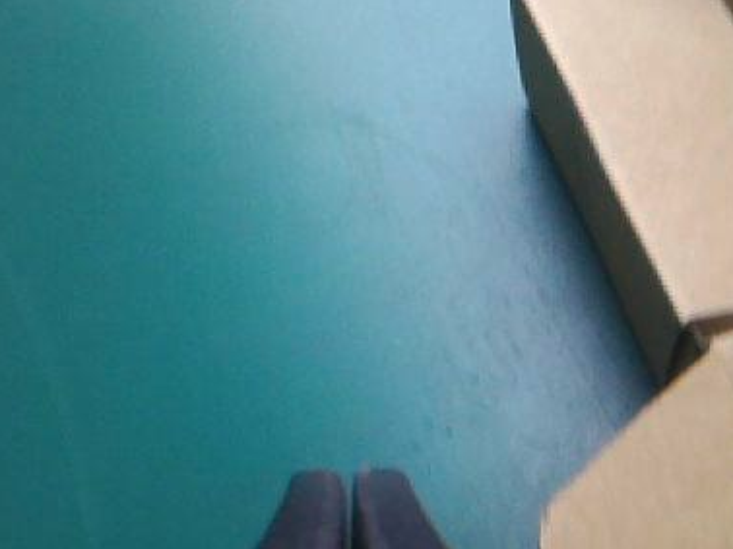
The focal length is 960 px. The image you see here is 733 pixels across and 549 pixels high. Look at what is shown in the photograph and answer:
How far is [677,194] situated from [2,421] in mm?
343

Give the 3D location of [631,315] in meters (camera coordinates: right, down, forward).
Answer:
(0.117, 0.018, 0.427)

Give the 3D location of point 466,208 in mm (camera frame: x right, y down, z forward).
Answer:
(50, -33, 479)

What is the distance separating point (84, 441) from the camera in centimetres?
47.2

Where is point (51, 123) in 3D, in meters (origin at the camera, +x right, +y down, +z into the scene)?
(-0.185, -0.089, 0.562)

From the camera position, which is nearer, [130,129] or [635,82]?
[635,82]

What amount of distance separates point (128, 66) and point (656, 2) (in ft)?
0.993

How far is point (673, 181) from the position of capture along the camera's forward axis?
1.194ft

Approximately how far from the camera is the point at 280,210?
503 mm

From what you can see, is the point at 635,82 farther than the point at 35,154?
No

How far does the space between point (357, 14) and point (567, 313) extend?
0.215 m

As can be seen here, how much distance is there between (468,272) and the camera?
1.525ft

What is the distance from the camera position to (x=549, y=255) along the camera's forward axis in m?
0.459

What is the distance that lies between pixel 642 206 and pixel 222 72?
11.07 inches

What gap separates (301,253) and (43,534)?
0.185m

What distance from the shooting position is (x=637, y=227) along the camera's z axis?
35.1 centimetres

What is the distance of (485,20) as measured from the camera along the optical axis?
20.55 inches

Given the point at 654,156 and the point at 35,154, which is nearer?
the point at 654,156

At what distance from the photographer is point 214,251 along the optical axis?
501 mm

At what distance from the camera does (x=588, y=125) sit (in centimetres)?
37.4
